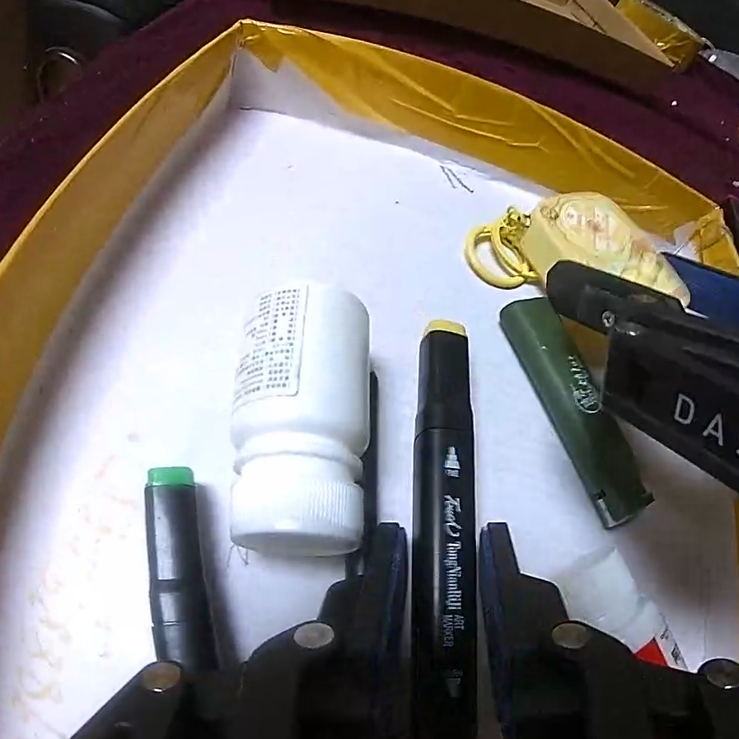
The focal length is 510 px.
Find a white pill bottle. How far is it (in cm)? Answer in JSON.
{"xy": [301, 409], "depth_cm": 10.4}
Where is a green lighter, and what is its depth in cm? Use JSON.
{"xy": [572, 409], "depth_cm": 15.3}
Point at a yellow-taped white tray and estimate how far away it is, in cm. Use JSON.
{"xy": [53, 213], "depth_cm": 9.2}
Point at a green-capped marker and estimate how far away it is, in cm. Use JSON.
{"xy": [174, 550], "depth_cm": 9.6}
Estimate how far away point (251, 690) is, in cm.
6.2
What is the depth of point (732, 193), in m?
0.31
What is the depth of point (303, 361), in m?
0.11
